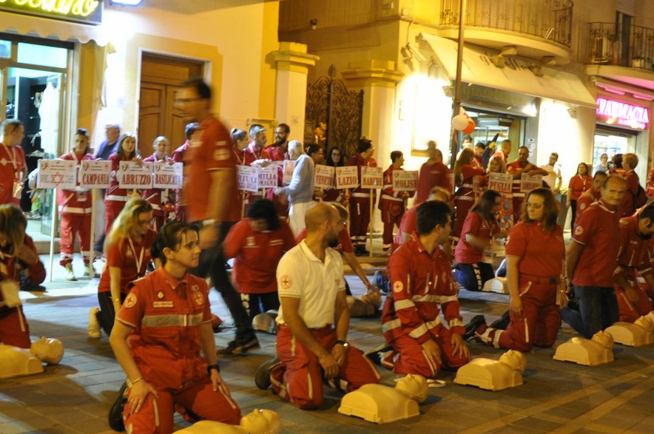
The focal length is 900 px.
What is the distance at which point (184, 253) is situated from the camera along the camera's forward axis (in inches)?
212

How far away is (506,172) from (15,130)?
10.0 metres

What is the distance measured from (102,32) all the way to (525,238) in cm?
898

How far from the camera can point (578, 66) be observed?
2586 centimetres

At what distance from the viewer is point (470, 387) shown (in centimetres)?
720

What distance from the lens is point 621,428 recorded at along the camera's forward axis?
617 cm

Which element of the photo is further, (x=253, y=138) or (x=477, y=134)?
(x=477, y=134)

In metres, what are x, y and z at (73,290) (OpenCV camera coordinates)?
(-3.07, 0.89, 11.15)

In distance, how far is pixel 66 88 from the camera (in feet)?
48.8

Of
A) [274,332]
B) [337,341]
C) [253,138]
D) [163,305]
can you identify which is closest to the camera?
[163,305]

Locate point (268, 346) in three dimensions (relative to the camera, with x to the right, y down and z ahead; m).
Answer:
(-0.54, 1.20, 8.38)

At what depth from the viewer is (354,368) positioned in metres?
6.60

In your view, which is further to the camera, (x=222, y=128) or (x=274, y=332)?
(x=274, y=332)

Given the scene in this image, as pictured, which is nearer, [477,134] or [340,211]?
[340,211]

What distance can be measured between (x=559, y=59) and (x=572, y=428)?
19373 mm

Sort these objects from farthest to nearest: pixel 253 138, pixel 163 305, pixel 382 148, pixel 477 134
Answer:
pixel 477 134, pixel 382 148, pixel 253 138, pixel 163 305

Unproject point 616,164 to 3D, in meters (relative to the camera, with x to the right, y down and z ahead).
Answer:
(5.77, -1.05, 17.76)

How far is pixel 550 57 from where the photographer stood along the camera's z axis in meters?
23.7

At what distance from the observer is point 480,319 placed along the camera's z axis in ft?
30.2

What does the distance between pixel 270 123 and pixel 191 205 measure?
10.2 m

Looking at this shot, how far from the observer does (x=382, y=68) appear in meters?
19.7

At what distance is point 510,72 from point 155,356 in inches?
739

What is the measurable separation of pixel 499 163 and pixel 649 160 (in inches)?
513
